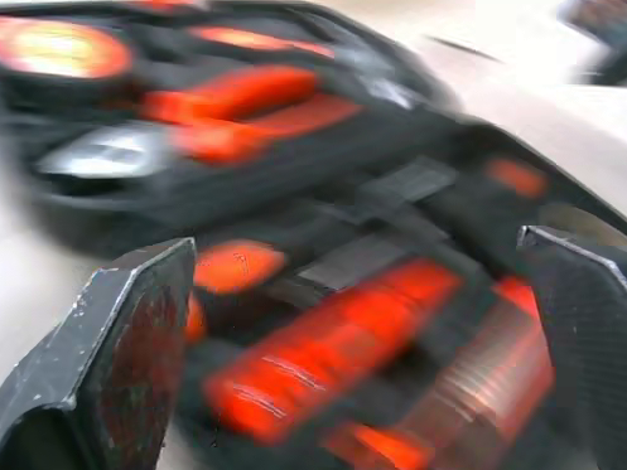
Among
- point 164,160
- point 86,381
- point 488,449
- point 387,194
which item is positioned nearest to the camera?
point 86,381

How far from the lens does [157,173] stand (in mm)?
177

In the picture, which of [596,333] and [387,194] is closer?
[596,333]

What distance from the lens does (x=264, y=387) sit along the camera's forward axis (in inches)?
5.56

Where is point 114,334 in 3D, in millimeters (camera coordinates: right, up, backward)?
(-26, -13, -64)

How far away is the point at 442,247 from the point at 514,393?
0.064 m

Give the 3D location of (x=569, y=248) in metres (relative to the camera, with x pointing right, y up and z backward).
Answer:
(0.043, -0.002, -0.083)

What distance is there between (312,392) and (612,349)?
0.091 metres

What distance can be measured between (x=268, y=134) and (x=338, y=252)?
0.064 metres

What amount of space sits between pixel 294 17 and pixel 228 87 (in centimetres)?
11.7

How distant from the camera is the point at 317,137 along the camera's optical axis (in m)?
0.223

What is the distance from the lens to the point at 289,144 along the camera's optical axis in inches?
8.39

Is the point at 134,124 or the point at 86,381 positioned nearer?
the point at 86,381

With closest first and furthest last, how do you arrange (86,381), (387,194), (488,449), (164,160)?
(86,381) < (488,449) < (164,160) < (387,194)

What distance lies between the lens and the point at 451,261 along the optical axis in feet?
0.665

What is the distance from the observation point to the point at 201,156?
0.190m

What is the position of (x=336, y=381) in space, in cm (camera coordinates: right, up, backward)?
(0.7, -4.4, -15.1)

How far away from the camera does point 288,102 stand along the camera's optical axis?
24.1 cm

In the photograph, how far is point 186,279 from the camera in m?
0.097

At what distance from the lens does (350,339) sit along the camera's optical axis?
16.3 cm

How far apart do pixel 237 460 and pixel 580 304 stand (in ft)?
0.302

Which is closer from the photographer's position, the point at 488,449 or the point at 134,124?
the point at 488,449
